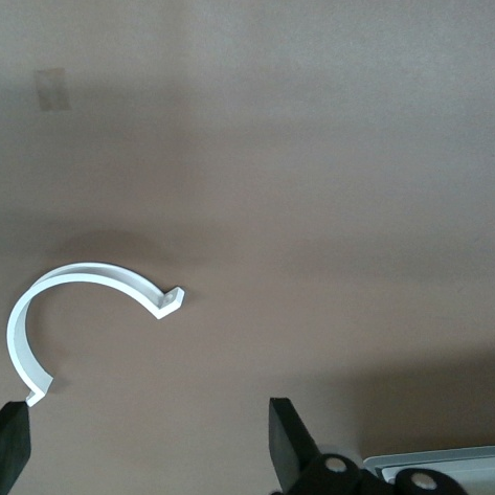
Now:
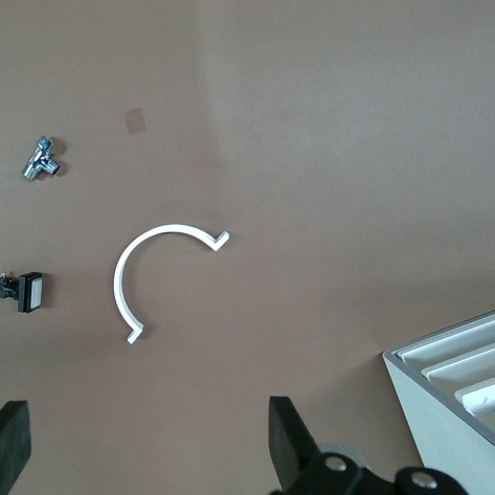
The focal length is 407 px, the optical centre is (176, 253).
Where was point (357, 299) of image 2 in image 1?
[349, 397]
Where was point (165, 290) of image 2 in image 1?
[85, 343]
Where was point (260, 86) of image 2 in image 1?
[280, 61]
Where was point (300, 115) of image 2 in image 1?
[339, 127]
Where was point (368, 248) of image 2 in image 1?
[387, 340]
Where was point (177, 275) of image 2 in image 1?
[103, 328]
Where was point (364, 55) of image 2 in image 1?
[490, 33]
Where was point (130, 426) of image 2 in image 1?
[31, 476]
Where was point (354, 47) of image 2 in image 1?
[476, 12]
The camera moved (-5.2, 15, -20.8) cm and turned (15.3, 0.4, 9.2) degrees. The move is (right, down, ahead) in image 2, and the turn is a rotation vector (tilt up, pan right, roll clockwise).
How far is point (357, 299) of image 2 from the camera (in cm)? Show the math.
In image 1: (349, 397)
Lens distortion: small
With the camera's turn undone = (349, 397) rotated by (-15.3, -0.4, -9.2) degrees = (402, 499)
Parallax in y = 499 - 299 = 200 px
Pixels from centre = 499 - 253 = 246 px
Depth = (focal length * move down - pixels from centre * move ahead) / parallax = (407 * 15 - 246 * (-20.8)) / 200 = (6105 - (-5116.8)) / 200 = 11221.8 / 200 = 56.1 cm
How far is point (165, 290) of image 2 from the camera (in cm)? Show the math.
In image 1: (85, 343)
Lens distortion: small
With the camera's turn undone = (85, 343) rotated by (-15.3, -0.4, -9.2) degrees = (99, 483)
Parallax in y = 483 - 290 = 193 px
Pixels from centre = 483 - 253 = 230 px
Depth = (focal length * move down - pixels from centre * move ahead) / parallax = (407 * 15 - 230 * (-20.8)) / 193 = (6105 - (-4784)) / 193 = 10889 / 193 = 56.4 cm
